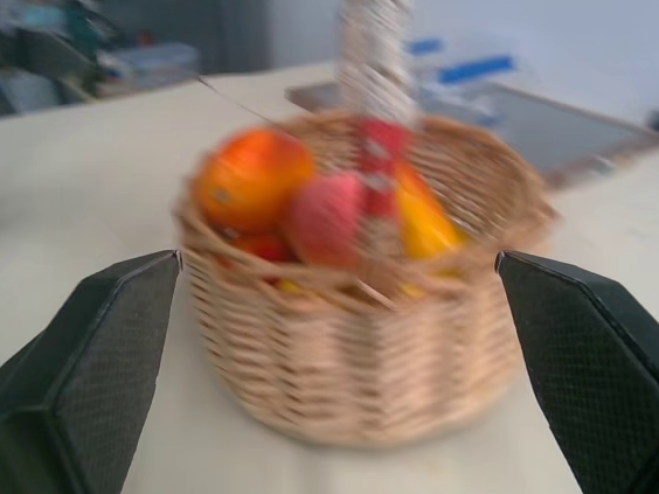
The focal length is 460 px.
(1) How much distance lies between the spot at (354, 326) and the spot at (134, 326), point to point, in millimeters?
Solution: 114 mm
(2) Which is at less depth: the spot at (354, 326) or the spot at (547, 346)?
Solution: the spot at (547, 346)
(3) The spot at (84, 416) is how far from the camera, in millimeters?
Solution: 60 mm
(4) The spot at (576, 301) is how far from the camera, in millimeters?
Solution: 75 mm
(5) For this image, is the camera closer to the spot at (604, 397) or not, when compared with the spot at (418, 395)? True or false?
Solution: true
(6) Length of the straight line joining the spot at (604, 397) and the spot at (547, 346), in millimeters?
Solution: 16 mm
(7) please estimate depth for the spot at (134, 326)
I need it in millimeters.
Solution: 76 mm
